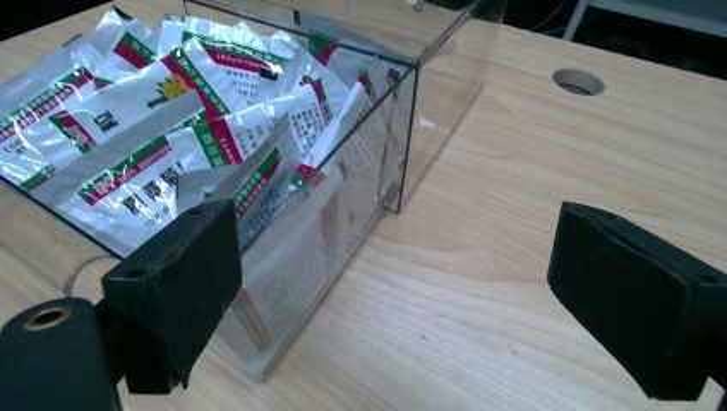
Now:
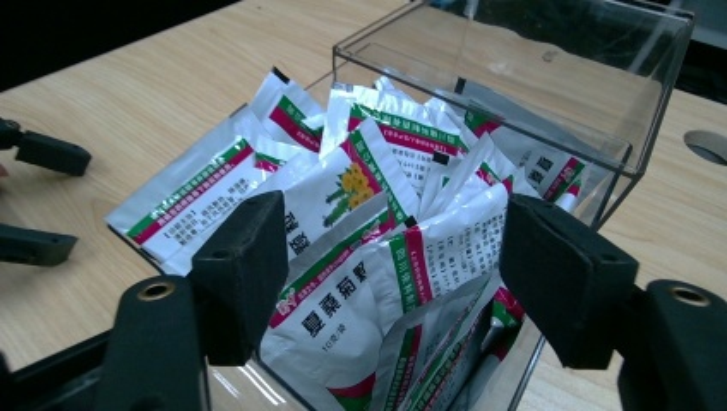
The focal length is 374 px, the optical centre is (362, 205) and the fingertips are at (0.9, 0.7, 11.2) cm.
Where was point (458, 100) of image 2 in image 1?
[297, 29]
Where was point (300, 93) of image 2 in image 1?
[146, 31]
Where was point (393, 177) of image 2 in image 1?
[224, 92]
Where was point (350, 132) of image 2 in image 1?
[172, 50]
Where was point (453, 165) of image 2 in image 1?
[279, 79]
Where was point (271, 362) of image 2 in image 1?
[96, 234]
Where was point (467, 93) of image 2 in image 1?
[305, 23]
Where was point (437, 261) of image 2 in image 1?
[250, 149]
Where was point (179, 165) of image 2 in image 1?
[13, 87]
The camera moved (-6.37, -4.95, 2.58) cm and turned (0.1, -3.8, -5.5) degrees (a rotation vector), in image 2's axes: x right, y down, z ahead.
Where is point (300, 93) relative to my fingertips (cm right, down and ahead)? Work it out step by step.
Match in image 1: (146, 31)
Lens distortion: small
With the camera's turn undone = (146, 31) rotated by (-0.1, 3.8, 5.5) degrees = (195, 20)
Parallax in x = 195 - 300 = -105 px
Pixels from centre = 195 - 362 = -167 px
Depth = (focal length * move right - pixels from centre * move ahead) / parallax = (374 * (-6.37) - (-167) * 2.58) / (-105) = (-2382.38 - (-430.86)) / (-105) = -1951.52 / (-105) = 18.6 cm
Right of the camera = (x - centre x) * depth / focal length = (300 - 362) * 18.6 / 374 = -3.1 cm
Down from the camera = (y - centre y) * depth / focal length = (93 - 205) * 18.6 / 374 = -5.6 cm
Offset = (right, down, depth) - fingertips = (-3.1, -5.6, 18.6) - (0.9, 0.7, 11.2) = (-4.0, -6.3, 7.4) cm
Between the fingers? no
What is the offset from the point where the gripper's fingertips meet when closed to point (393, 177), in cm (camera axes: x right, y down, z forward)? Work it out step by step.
Match in image 1: (224, 92)
Lens distortion: small
With the camera's turn undone = (224, 92) rotated by (-0.1, 3.8, 5.5) degrees = (263, 84)
Parallax in x = 263 - 393 = -130 px
Pixels from centre = 263 - 362 = -99 px
Depth = (focal length * move right - pixels from centre * move ahead) / parallax = (374 * (-6.37) - (-99) * 2.58) / (-130) = (-2382.38 - (-255.42)) / (-130) = -2126.96 / (-130) = 16.4 cm
Right of the camera = (x - centre x) * depth / focal length = (393 - 362) * 16.4 / 374 = 1.4 cm
Down from the camera = (y - centre y) * depth / focal length = (177 - 205) * 16.4 / 374 = -1.2 cm
Offset = (right, down, depth) - fingertips = (1.4, -1.2, 16.4) - (0.9, 0.7, 11.2) = (0.5, -1.9, 5.2) cm
Between the fingers? no
